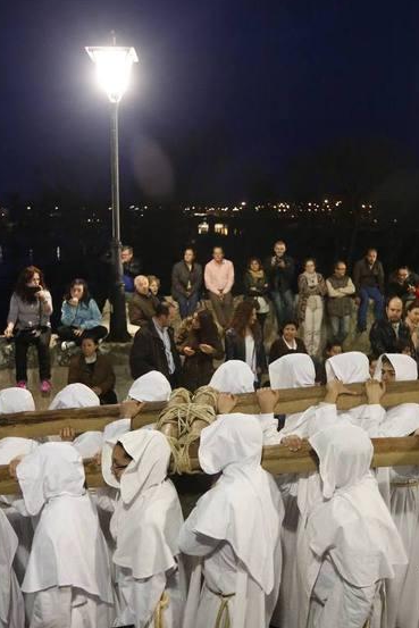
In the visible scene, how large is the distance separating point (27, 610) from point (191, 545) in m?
1.21

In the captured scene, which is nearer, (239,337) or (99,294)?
(239,337)

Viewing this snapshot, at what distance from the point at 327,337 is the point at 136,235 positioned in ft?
112

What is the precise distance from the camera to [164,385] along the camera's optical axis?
5.27m

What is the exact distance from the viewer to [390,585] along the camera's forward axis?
469cm

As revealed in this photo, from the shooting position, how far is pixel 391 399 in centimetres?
535

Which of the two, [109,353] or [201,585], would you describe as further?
[109,353]

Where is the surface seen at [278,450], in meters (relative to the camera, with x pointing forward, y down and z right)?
(3.94, 0.90, 0.46)

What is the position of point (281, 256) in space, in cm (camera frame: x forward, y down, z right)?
(1017, -98, 122)

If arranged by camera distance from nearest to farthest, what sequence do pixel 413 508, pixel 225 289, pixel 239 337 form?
pixel 413 508
pixel 239 337
pixel 225 289

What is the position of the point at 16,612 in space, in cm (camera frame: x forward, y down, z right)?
(409, 203, -131)

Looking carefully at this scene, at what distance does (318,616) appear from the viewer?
12.2 ft

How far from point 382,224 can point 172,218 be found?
38.0ft

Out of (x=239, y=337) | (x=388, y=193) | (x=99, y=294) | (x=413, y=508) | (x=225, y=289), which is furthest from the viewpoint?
(x=99, y=294)

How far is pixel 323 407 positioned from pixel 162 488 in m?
1.94

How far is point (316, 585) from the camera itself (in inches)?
149

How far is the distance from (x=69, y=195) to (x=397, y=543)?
37.9 m

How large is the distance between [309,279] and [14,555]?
6407mm

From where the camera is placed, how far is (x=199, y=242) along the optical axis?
52919 millimetres

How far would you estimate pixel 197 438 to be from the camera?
4.11 meters

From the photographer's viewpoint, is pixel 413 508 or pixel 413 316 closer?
pixel 413 508

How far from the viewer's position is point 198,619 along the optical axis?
149 inches

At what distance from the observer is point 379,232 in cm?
3859
